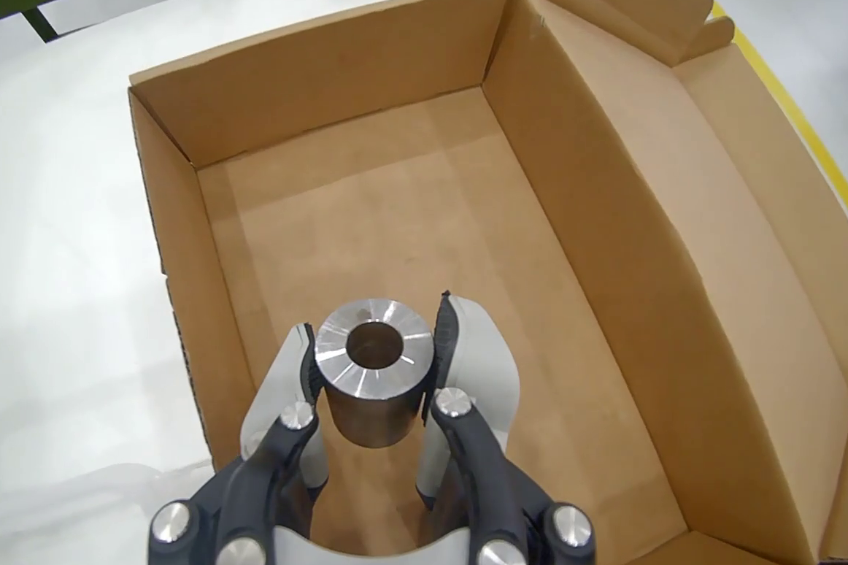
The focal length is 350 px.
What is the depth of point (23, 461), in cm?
18.8
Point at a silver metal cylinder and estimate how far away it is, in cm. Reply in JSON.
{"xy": [374, 380], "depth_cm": 10.6}
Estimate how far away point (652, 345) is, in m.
0.171
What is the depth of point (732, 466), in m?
0.146
